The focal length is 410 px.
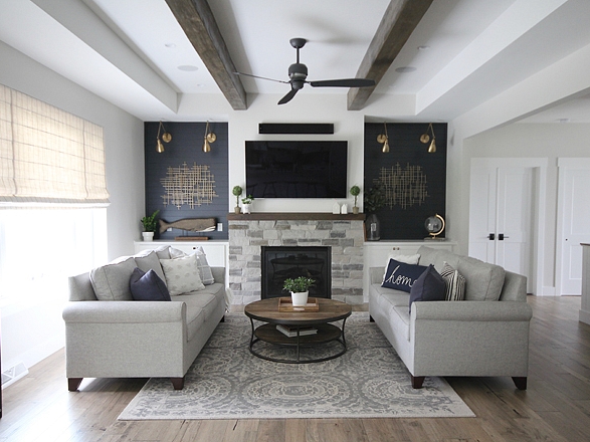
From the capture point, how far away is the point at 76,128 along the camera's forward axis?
4.26m

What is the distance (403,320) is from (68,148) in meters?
3.57

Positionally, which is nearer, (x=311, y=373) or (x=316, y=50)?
(x=311, y=373)

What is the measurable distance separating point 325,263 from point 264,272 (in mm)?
869

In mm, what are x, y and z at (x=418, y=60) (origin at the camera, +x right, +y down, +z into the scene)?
(1260, -1634, 4211)

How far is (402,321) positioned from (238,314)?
96.0 inches

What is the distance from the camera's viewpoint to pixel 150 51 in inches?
158

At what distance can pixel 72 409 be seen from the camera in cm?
276

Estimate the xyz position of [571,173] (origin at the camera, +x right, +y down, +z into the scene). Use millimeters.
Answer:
(4127, -713, 6181)

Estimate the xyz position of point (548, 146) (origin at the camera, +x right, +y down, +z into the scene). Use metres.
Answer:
(3.77, -1.12, 6.17)

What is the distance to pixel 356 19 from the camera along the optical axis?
3296 millimetres

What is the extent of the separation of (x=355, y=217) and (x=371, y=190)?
651 millimetres

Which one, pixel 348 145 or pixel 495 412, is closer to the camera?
pixel 495 412

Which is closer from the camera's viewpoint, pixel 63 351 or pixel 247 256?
pixel 63 351

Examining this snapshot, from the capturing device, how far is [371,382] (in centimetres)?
318

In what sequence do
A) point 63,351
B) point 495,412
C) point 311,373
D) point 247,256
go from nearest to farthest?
1. point 495,412
2. point 311,373
3. point 63,351
4. point 247,256

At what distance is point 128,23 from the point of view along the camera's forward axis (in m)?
3.36

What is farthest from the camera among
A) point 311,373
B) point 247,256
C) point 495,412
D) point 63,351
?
point 247,256

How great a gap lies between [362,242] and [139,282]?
131 inches

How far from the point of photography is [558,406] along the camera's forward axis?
284 cm

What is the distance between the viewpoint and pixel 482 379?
10.8 ft

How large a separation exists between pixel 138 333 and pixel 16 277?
4.81 ft

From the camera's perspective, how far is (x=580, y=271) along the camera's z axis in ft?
20.8
